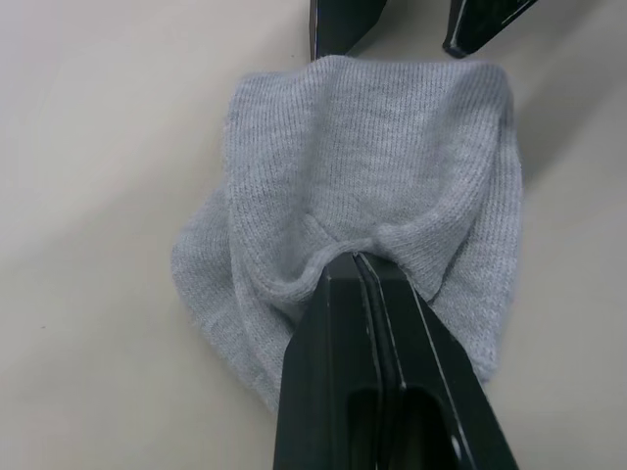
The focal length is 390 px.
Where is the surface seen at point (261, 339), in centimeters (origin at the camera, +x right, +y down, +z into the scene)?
(-1.2, 2.4, 8.7)

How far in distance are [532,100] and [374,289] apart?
10.0cm

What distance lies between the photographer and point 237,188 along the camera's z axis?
96 mm

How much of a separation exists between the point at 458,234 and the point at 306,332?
0.149 ft

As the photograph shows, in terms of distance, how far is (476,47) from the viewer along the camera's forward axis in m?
0.10

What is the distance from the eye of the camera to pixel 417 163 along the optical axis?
0.10 metres

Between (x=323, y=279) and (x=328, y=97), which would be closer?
(x=323, y=279)

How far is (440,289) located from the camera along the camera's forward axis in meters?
0.10

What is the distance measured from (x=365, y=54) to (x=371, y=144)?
0.06m

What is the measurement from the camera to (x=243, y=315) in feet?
0.30

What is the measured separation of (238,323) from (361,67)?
82mm

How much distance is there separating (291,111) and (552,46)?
0.10 m

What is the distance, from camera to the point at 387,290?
0.230 ft

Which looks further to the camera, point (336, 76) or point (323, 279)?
point (336, 76)

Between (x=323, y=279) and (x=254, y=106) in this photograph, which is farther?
(x=254, y=106)

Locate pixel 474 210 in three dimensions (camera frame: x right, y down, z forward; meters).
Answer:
(0.038, -0.006, 0.092)

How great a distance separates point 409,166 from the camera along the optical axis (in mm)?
104

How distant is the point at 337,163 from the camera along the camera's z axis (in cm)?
10.9

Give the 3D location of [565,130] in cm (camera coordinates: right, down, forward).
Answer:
(8.0, -3.3, 12.1)

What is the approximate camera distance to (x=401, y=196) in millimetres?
101

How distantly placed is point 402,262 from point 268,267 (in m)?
0.03
